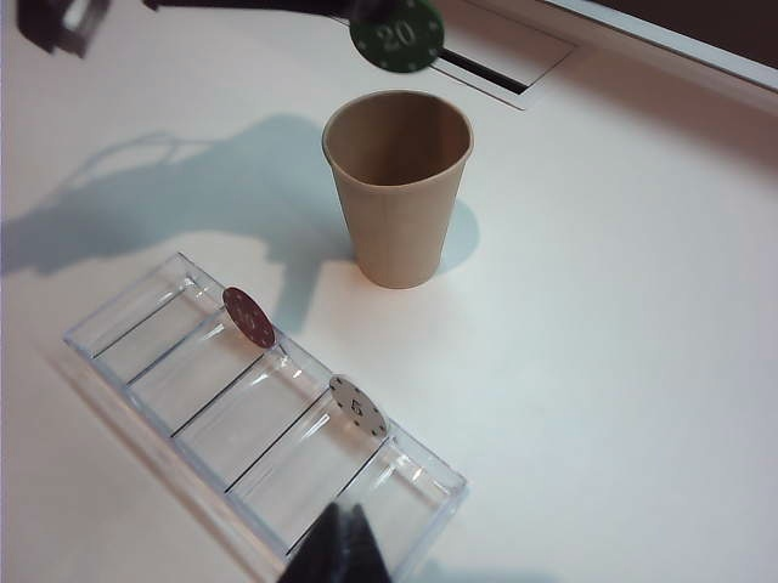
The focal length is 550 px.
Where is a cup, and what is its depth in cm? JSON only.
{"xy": [400, 193], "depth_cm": 25.8}
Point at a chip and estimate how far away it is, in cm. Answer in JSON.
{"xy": [398, 32], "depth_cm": 22.1}
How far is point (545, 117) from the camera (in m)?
0.430
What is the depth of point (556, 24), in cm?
50.6
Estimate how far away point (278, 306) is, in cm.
32.8
